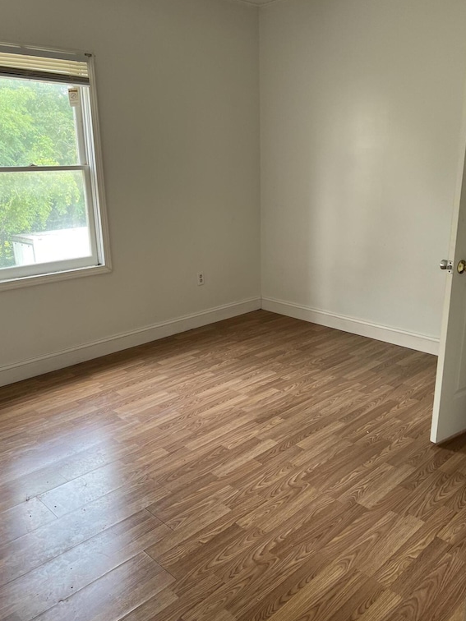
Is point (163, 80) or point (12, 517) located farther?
point (163, 80)

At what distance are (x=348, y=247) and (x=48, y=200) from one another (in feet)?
7.57

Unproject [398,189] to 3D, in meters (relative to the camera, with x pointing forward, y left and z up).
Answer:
(3.79, -1.21, 0.89)

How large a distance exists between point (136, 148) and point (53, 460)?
7.51 ft

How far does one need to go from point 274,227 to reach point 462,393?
8.23 feet

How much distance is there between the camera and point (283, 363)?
147 inches

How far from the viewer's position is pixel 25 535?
2116 millimetres

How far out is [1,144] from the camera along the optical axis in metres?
3.17

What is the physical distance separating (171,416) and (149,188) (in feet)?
5.97

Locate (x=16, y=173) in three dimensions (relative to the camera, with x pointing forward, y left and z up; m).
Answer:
(3.28, 1.37, 0.87)

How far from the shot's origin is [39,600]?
1799 millimetres

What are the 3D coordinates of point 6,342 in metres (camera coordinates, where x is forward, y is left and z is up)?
(3.43, 1.48, -0.21)

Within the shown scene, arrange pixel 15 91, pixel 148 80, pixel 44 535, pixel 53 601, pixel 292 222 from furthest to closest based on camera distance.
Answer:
pixel 292 222 > pixel 148 80 > pixel 15 91 > pixel 44 535 > pixel 53 601

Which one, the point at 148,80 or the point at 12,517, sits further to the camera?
the point at 148,80

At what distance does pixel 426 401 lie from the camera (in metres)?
3.13

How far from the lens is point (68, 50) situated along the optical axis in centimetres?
334

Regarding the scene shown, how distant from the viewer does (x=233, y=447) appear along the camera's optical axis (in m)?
2.70

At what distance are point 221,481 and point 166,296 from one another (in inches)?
83.4

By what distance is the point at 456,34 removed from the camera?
327 cm

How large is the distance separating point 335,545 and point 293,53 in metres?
3.73

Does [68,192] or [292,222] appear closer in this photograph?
[68,192]

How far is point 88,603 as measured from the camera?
1.78 meters

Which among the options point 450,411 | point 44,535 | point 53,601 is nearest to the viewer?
point 53,601
